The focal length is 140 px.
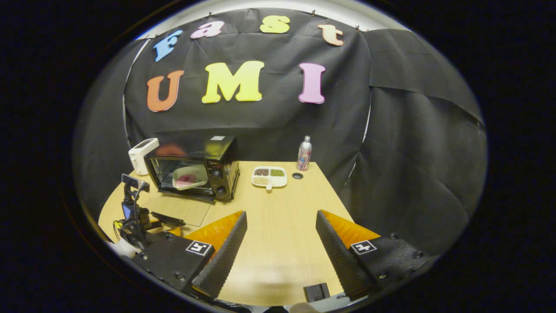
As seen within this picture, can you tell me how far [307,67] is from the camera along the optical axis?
0.601 m

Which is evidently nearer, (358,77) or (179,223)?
(179,223)

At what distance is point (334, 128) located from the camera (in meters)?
0.778

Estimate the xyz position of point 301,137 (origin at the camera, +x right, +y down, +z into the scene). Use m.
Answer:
(0.133, -0.151, 0.792)

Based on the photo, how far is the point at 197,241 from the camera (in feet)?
0.239

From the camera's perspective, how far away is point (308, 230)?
1.198ft

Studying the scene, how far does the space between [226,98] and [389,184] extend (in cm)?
104.9

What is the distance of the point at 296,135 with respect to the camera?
0.784m

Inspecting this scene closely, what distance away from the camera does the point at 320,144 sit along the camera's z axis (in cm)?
82.1

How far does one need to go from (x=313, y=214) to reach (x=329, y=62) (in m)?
0.896

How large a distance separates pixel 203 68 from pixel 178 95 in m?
0.239

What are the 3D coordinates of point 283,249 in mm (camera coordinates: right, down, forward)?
(14, 272, 301)

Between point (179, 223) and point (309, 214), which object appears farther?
point (309, 214)

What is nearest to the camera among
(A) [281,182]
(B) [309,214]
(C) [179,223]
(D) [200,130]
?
(C) [179,223]

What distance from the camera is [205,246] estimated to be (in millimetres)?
62

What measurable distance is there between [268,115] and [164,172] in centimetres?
61.3

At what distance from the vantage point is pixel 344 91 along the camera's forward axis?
670 mm

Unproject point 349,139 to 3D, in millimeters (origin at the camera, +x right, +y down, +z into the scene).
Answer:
(463, -150, 812)

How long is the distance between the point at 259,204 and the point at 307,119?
56.9 cm

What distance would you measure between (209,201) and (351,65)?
1122 mm

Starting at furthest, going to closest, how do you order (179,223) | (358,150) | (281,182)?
(358,150), (281,182), (179,223)

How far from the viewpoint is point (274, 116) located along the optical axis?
2.383ft
